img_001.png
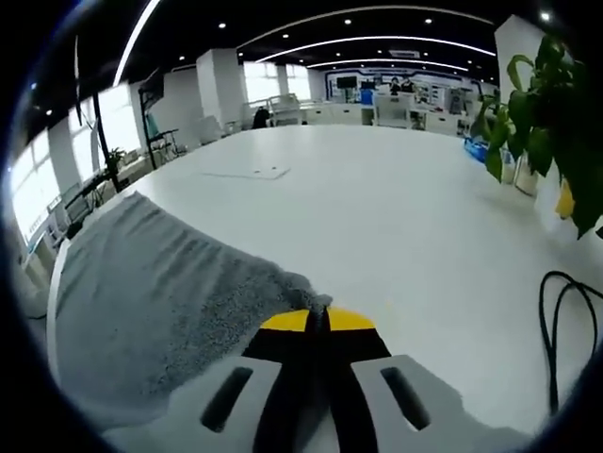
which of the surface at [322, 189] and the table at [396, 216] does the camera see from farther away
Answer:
The surface at [322, 189].
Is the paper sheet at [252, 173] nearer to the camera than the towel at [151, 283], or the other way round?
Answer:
The towel.
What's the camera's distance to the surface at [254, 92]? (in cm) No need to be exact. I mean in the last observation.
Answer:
Around 463 cm.
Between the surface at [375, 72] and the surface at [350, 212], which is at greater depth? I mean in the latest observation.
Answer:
The surface at [375, 72].
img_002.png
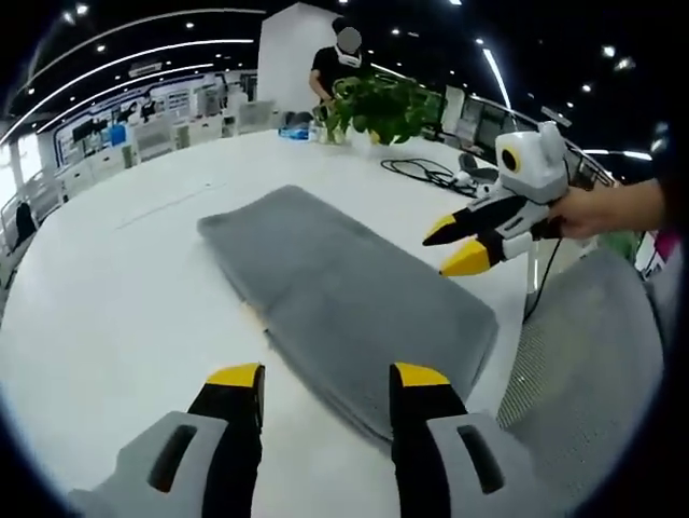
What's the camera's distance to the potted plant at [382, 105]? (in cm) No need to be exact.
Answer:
Around 55 cm.
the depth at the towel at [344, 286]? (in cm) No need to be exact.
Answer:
Around 24 cm.
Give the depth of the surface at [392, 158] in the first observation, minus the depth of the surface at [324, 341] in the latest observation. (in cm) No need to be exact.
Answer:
19 cm.
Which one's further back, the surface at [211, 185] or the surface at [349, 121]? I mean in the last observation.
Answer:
The surface at [349, 121].
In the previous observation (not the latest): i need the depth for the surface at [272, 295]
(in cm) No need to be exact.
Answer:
Around 14 cm.
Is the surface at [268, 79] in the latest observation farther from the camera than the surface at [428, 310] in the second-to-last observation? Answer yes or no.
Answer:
Yes.
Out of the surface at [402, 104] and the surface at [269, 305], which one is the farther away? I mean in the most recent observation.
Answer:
The surface at [402, 104].
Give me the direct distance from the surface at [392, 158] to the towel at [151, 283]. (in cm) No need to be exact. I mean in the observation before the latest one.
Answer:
Around 45 cm.
